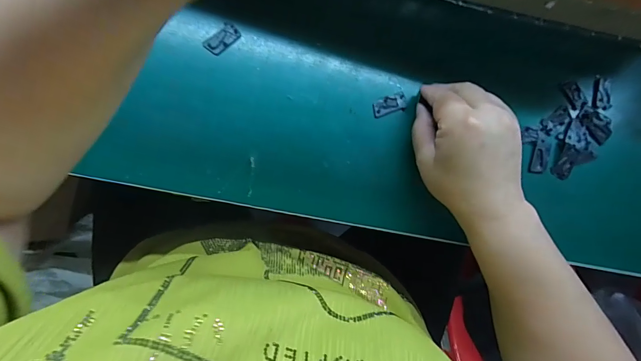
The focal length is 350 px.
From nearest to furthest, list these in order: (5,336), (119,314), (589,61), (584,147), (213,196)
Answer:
(5,336) < (119,314) < (213,196) < (584,147) < (589,61)

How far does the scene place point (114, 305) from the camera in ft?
0.606

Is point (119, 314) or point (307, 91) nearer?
point (119, 314)

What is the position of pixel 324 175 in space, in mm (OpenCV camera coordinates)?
(3, -4, 342)

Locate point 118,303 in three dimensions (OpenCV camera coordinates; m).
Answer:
(-0.107, 0.065, 0.187)

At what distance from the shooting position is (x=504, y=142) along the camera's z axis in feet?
0.879

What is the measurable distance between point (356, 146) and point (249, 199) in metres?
0.115

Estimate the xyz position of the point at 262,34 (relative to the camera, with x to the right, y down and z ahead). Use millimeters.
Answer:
(-57, -142, 343)

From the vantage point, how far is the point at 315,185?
0.341 meters

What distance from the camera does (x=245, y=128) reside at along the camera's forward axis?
335 mm

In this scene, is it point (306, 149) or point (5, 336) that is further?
point (306, 149)

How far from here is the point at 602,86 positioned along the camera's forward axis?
372 millimetres

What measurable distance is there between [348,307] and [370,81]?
0.214m

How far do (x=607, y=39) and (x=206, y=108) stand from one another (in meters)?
0.437

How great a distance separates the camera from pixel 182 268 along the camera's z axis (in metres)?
0.256

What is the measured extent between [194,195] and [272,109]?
110 mm

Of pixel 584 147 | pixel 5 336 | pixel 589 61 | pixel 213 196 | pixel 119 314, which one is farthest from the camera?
pixel 589 61

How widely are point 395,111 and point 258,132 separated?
0.444 ft

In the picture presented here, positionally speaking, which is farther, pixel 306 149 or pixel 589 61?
pixel 589 61

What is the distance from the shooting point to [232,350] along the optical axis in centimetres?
18.6

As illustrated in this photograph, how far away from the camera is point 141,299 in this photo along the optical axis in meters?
0.196

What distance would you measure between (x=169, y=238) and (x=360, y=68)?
289 millimetres

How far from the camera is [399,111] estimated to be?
13.71 inches
